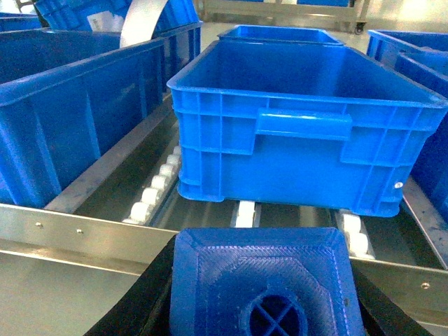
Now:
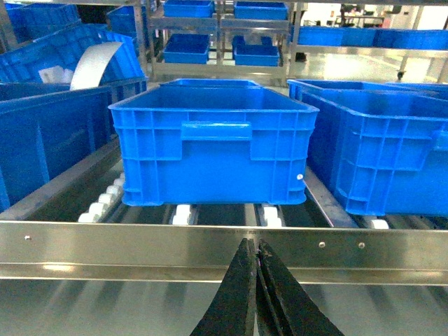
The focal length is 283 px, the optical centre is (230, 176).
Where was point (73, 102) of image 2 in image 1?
[124, 63]
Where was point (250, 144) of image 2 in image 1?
[344, 143]
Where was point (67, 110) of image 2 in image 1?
[118, 73]
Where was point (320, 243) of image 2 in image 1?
[423, 284]
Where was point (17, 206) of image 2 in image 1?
[69, 191]
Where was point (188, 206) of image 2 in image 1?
[253, 203]
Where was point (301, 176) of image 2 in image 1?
[400, 184]
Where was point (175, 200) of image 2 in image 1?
[238, 196]
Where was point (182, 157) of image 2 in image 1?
[253, 151]
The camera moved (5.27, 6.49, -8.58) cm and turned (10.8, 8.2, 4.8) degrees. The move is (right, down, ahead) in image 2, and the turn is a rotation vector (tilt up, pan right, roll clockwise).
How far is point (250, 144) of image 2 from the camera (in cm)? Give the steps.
In image 1: (344, 143)
Lens distortion: small
Without the rotation = (344, 143) rotated by (-10.8, -8.2, -4.8) degrees = (298, 190)
Shift in x = 298 - 250 = 48 px
Pixels from centre = 298 - 230 = 68 px
Depth = (focal length · move right - pixels from centre · move ahead) / shift = (283 · 5.27 - 68 · (-8.58)) / 48 = (1491.41 - (-583.44)) / 48 = 2074.85 / 48 = 43.2 cm
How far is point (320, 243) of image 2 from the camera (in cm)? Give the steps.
In image 1: (423, 284)
Lens distortion: small
Without the rotation = (423, 284) rotated by (-10.8, -8.2, -4.8) degrees = (392, 322)
Shift in y = 322 - 243 = 79 px
Pixels from centre = 322 - 176 = 146 px
Depth = (focal length · move down - pixels from centre · move ahead) / shift = (283 · 6.49 - 146 · (-8.58)) / 79 = (1836.67 - (-1252.68)) / 79 = 3089.35 / 79 = 39.1 cm
